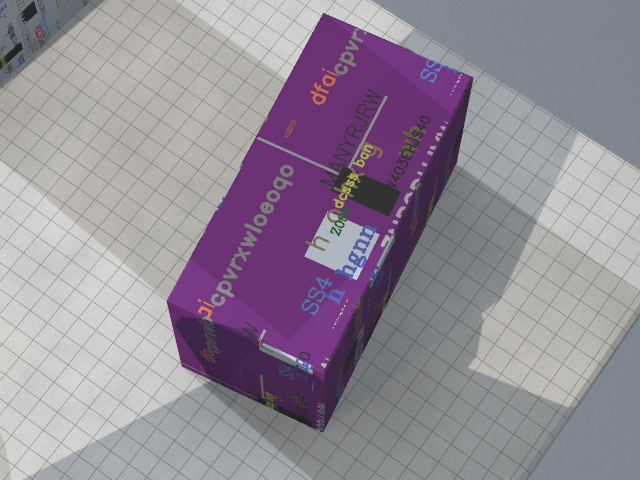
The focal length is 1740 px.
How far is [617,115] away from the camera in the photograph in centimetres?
170.7

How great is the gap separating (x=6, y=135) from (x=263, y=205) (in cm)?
14.4

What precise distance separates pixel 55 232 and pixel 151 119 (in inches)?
2.38

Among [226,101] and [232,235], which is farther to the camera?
[226,101]

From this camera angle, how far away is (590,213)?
683 millimetres

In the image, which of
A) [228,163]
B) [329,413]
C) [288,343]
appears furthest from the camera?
[228,163]

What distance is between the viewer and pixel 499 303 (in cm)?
66.9

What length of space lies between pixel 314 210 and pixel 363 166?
24mm

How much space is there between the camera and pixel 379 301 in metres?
0.64

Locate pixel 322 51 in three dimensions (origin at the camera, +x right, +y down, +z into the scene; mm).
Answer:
(1, -67, 621)

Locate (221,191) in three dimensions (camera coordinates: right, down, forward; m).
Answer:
(-0.039, -0.019, 0.685)

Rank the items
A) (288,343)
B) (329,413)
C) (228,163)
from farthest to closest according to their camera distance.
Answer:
(228,163), (329,413), (288,343)

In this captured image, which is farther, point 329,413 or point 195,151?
point 195,151

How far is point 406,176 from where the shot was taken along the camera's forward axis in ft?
1.98

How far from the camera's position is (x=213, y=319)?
58.5 cm

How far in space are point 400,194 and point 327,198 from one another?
25 millimetres

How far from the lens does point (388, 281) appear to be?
64.0 cm

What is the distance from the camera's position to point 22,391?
0.66 m

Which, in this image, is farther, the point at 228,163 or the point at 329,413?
the point at 228,163

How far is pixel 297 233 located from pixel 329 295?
2.5 cm

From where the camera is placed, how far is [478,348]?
0.66 m

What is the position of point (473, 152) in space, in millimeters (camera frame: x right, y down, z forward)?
(61, -35, 692)

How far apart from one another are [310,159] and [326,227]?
0.085 feet
